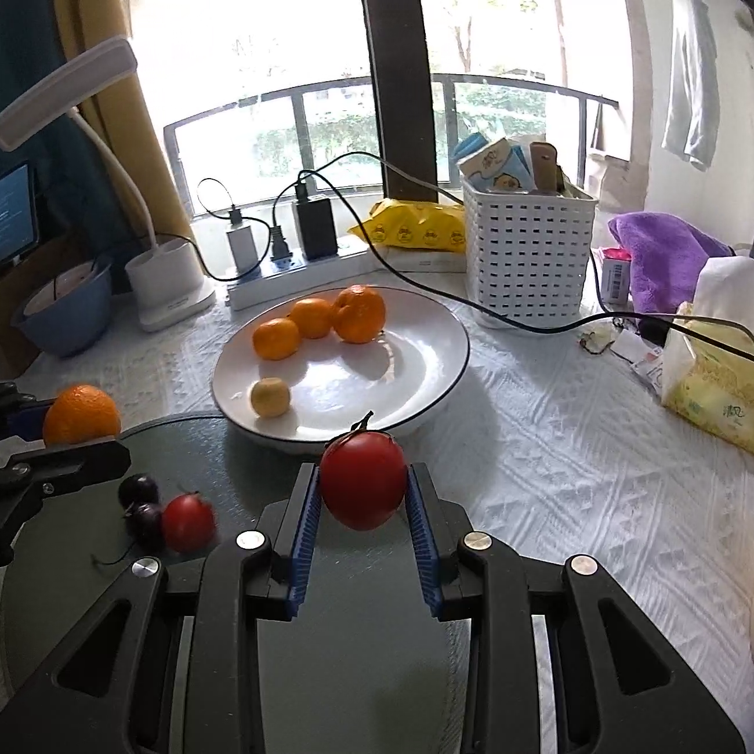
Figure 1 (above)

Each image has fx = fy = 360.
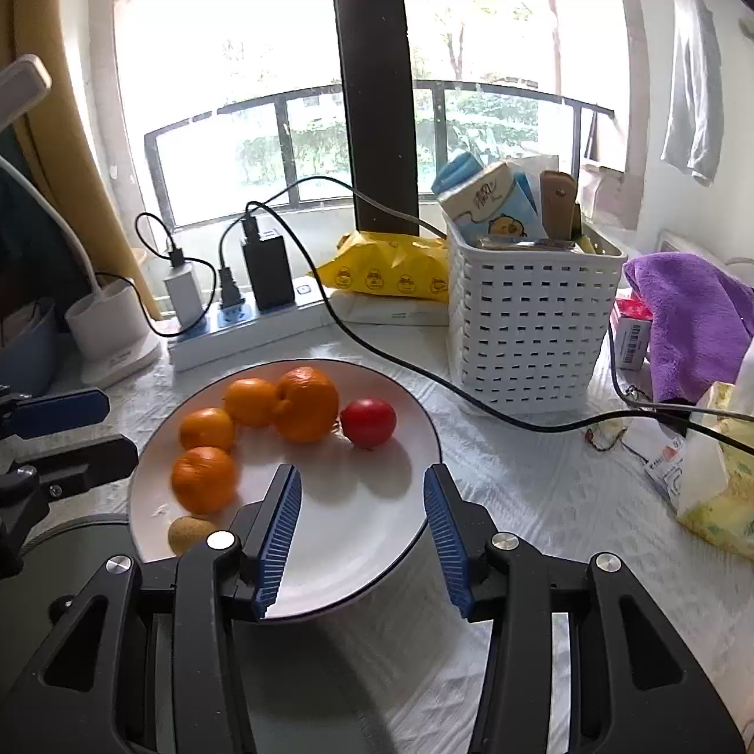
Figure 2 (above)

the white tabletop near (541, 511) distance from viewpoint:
16.8 centimeters
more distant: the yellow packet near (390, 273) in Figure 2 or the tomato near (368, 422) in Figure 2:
the yellow packet
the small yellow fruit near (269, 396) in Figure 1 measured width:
2.6 centimeters
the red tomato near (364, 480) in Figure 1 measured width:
3.1 centimeters
